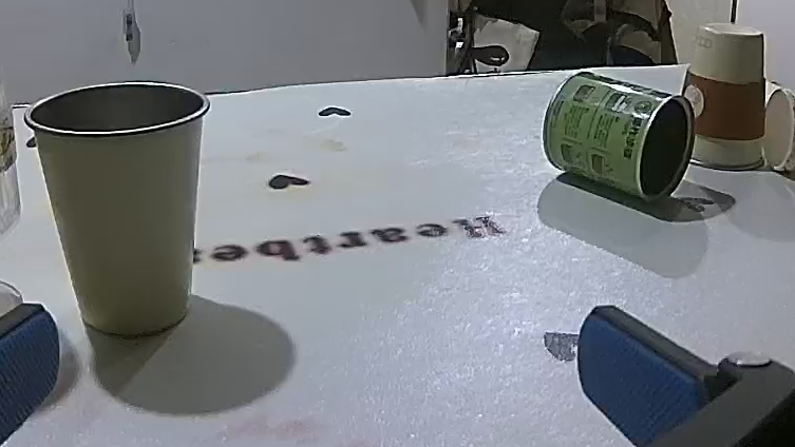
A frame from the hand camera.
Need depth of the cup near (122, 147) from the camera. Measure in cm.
31.7cm
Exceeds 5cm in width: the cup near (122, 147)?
yep
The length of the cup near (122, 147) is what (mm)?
120mm
